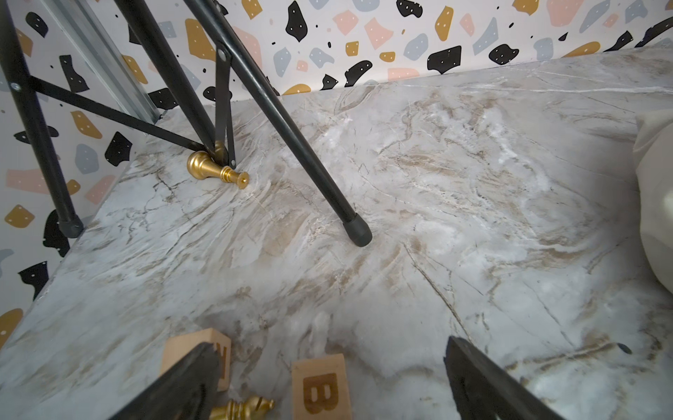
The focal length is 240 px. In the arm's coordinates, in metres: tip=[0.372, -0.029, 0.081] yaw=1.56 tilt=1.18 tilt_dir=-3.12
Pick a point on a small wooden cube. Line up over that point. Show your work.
Small wooden cube: at (321, 397)
Spot straight below the gripper: (339, 373)
Offset right in the picture ≈ -0.010 m
Offset up in the picture ≈ -0.009 m
Picture right, in the arm's axes = (cos(yaw), sin(yaw)) = (cos(1.56), sin(1.56)) = (0.011, 1.000)
Picture up, in the arm's axes = (-sin(yaw), cos(yaw)) = (-1.000, 0.011)
Move = offset right × picture right + offset up × picture up = -0.010 × (0.011, 1.000) + (-0.009) × (-1.000, 0.011) = (0.009, -0.010) m
New position = tip + move = (0.372, -0.029) + (0.009, -0.010) = (0.381, -0.039) m
Length of the move = √(0.009² + (-0.010)²) = 0.013 m
Lined up before the move (within 0.02 m)? 0.013 < 0.02, so yes
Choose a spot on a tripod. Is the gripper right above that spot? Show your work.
Tripod: at (232, 56)
Spot straight below the gripper: (339, 373)
Offset right in the picture ≈ -0.051 m
Offset up in the picture ≈ 0.130 m
Picture right, in the arm's axes = (cos(yaw), sin(yaw)) = (cos(1.56), sin(1.56)) = (0.011, 1.000)
Picture up, in the arm's axes = (-sin(yaw), cos(yaw)) = (-1.000, 0.011)
Move = offset right × picture right + offset up × picture up = -0.051 × (0.011, 1.000) + 0.130 × (-1.000, 0.011) = (-0.131, -0.050) m
New position = tip + move = (0.372, -0.029) + (-0.131, -0.050) = (0.241, -0.079) m
Length of the move = √((-0.131)² + (-0.050)²) = 0.140 m
Lined up (within 0.02 m)? 0.140 ≥ 0.02, so no
